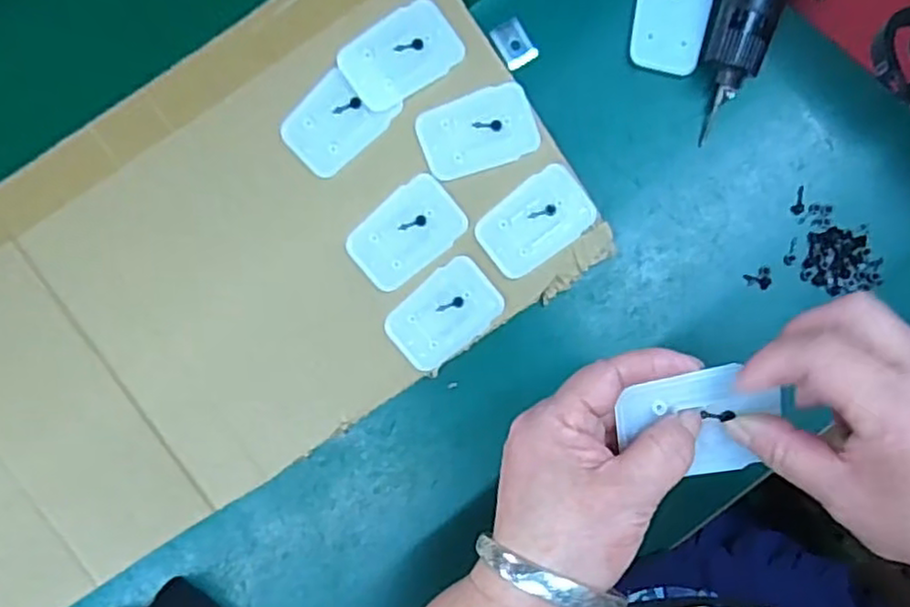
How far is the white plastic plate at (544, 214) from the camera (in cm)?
44.5
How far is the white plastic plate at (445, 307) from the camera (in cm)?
44.7
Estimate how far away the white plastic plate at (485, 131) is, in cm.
43.9
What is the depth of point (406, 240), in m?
0.438
